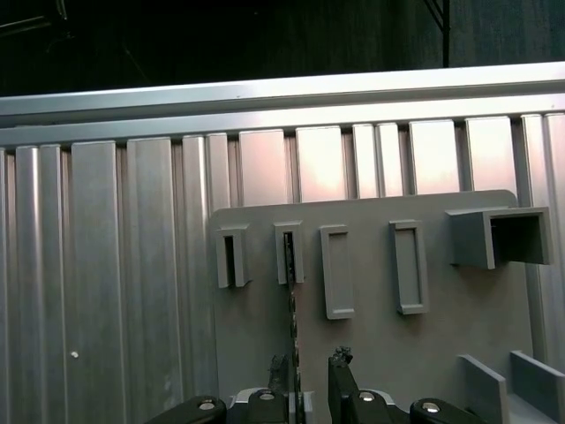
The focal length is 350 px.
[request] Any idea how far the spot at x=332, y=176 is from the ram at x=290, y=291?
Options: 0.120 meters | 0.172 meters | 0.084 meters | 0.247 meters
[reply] 0.084 meters
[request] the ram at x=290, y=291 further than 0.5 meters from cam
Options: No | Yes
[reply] No
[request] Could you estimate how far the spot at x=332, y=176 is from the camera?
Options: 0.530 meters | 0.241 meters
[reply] 0.241 meters
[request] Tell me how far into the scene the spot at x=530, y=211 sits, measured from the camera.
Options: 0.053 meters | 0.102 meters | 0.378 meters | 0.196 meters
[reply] 0.196 meters
